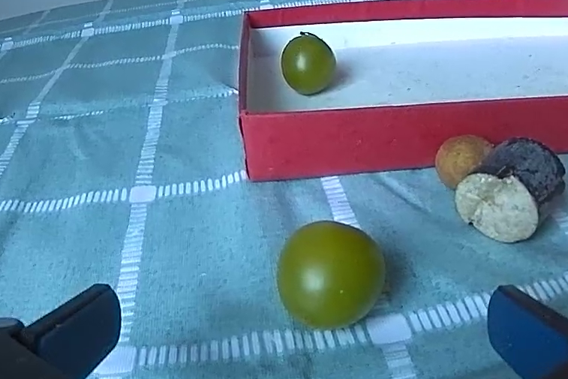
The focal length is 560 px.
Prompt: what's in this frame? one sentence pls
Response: Two round green fruits, one inside a red box with a white interior and one on a checked cloth, with a small orange-brown round item and a dark cylindrical piece with a pale cut face beside the box, and gripper jaws at the lower edges.

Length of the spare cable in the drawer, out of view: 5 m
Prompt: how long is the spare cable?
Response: The spare cable is 5 m long.

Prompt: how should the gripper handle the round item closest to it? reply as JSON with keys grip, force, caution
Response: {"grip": "close both jaws evenly around its middle", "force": "light", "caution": "it's smooth and round, so it may roll or bruise if squeezed hard"}

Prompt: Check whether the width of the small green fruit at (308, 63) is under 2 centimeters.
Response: no

